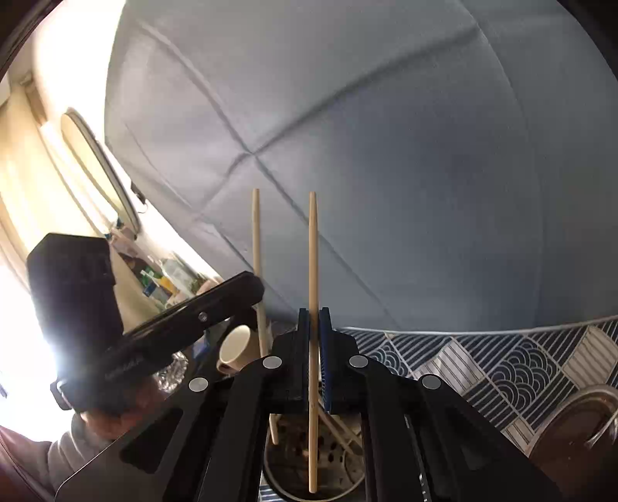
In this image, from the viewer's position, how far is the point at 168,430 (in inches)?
1.76

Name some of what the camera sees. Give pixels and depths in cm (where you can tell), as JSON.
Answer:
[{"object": "metal pot", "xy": [579, 429]}, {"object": "cup", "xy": [236, 348], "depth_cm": 47.9}]

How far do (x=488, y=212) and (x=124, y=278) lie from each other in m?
1.217

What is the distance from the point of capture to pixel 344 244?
0.235m

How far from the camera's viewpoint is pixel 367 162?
0.155 m

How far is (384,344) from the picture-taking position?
13.12 inches

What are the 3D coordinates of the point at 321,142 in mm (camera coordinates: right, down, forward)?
(10, -83, 160)

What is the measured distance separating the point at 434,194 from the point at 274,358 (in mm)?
145

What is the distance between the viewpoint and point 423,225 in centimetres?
17.1

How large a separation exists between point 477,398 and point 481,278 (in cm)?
14.8

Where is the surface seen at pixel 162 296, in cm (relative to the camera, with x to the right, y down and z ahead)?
(-58.4, 16.2, 81.7)

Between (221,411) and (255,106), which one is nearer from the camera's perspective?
(221,411)

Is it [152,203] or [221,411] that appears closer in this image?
[221,411]

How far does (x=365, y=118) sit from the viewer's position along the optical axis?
0.131 m

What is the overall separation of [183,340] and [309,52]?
182 mm

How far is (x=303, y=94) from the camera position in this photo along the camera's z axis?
0.136m

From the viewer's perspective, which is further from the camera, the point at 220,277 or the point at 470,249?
the point at 220,277

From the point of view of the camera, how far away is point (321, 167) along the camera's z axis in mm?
178
